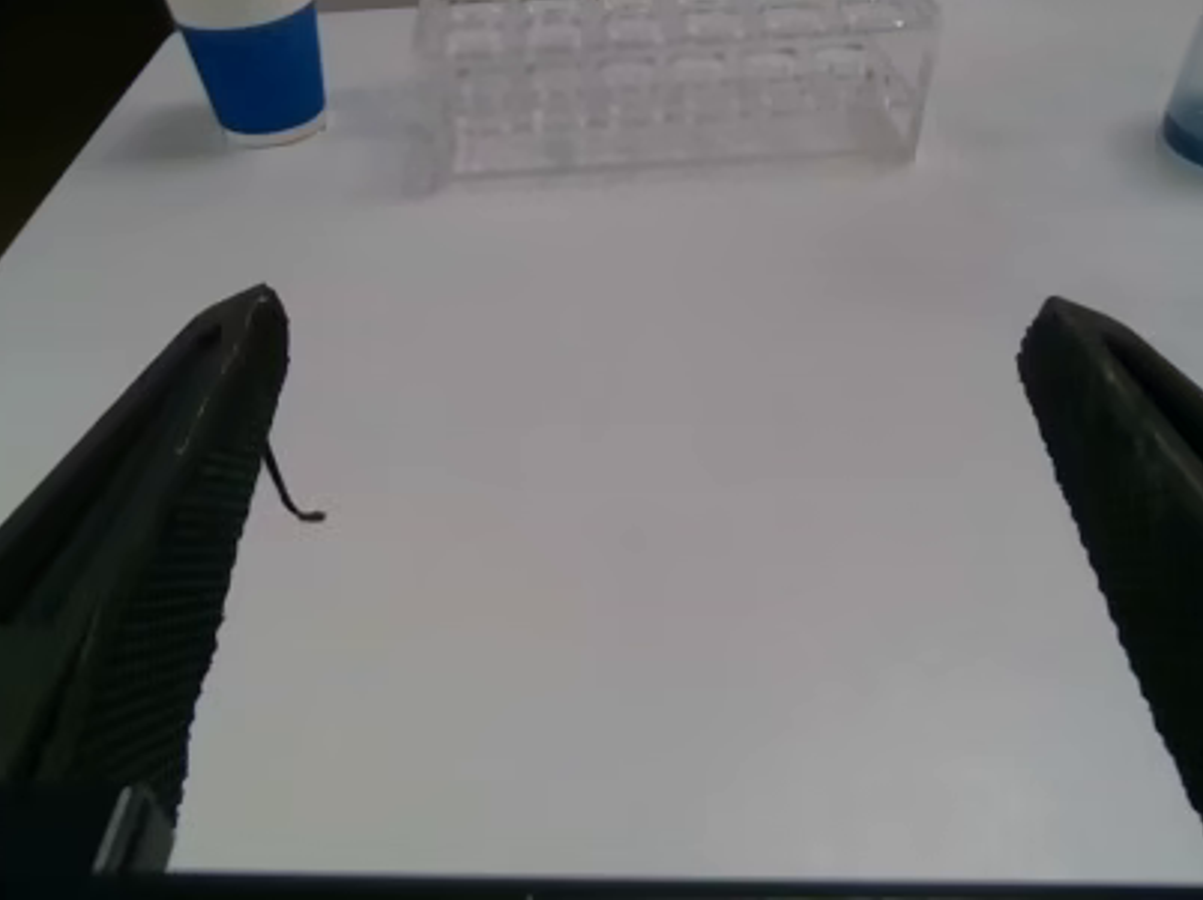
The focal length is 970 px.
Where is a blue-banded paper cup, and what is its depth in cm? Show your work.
Location: (243, 16)
Edges: (193, 58), (314, 26)
Size in pixels = sqrt((314 - 193)^2 + (58 - 26)^2) = 125 px
Actual size: about 6.3 cm
Distance = focal length * actual size / size in pixels = 970 * 6.3 / 125 = 48.9 cm
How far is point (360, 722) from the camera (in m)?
0.266
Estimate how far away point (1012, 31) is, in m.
0.575
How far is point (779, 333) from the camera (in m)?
0.379
